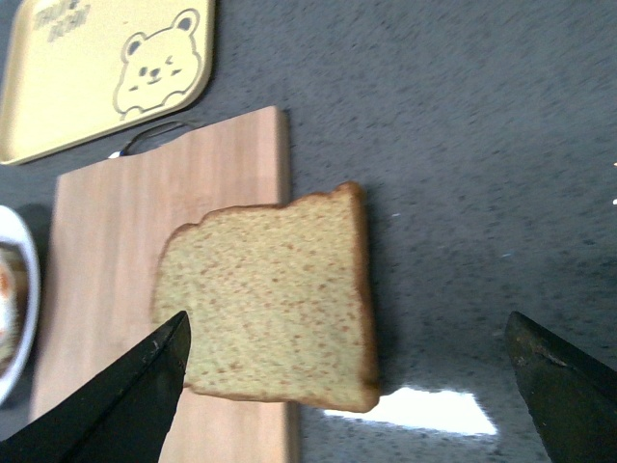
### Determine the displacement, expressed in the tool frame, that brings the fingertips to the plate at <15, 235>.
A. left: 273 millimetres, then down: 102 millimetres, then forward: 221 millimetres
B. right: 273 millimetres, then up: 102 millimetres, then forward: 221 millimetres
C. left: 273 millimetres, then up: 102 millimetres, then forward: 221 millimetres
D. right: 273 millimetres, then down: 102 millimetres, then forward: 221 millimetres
A

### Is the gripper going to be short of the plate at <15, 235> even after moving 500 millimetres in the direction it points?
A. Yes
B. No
B

